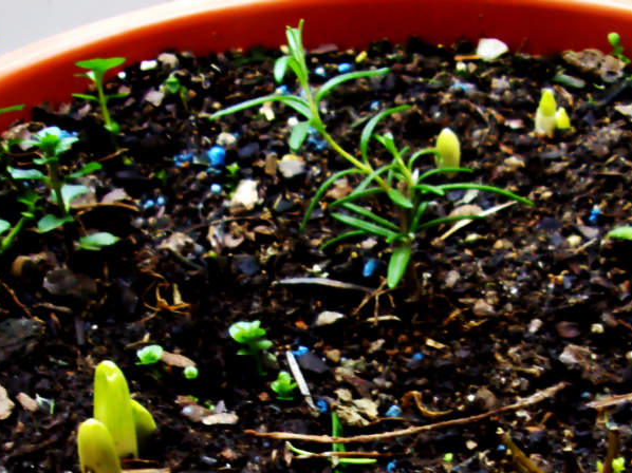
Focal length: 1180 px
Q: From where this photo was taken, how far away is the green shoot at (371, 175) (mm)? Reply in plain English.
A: In camera coordinates, the green shoot at (371, 175) has a depth of 335 millimetres.
